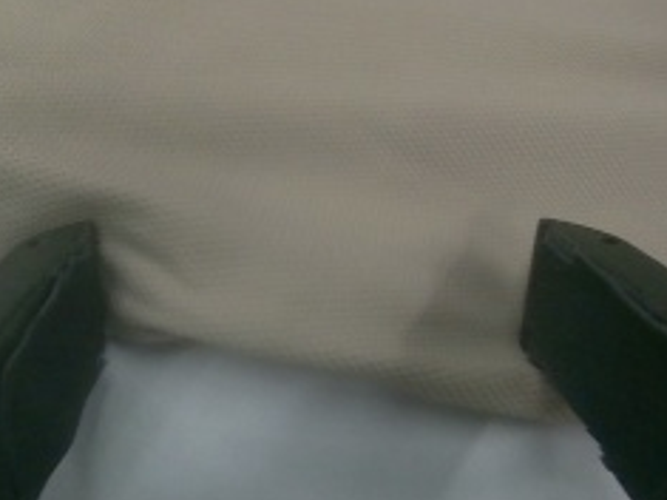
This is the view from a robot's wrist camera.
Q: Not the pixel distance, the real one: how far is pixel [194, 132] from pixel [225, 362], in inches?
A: Straight line: 2 inches.
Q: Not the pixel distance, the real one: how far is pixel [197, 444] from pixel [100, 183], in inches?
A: Straight line: 2 inches.
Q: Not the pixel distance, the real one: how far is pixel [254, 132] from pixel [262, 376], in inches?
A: Straight line: 2 inches.
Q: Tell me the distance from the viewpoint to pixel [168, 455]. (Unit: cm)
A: 11 centimeters from the camera.
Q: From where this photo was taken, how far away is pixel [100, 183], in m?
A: Its depth is about 0.11 meters.
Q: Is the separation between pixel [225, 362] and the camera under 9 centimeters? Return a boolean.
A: false
